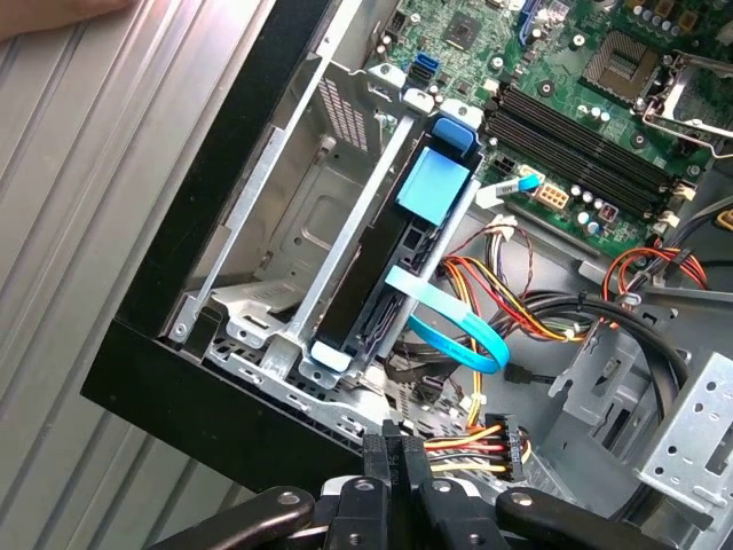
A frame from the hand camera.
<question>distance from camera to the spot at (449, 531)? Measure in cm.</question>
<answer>8.6 cm</answer>
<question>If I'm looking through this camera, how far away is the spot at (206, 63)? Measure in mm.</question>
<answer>345 mm</answer>
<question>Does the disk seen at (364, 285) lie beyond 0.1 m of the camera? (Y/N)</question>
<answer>Y</answer>
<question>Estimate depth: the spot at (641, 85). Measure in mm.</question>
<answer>312 mm</answer>
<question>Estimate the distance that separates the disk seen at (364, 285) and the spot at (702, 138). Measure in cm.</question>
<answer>27.8 cm</answer>
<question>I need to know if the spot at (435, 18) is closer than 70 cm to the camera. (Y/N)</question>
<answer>Y</answer>
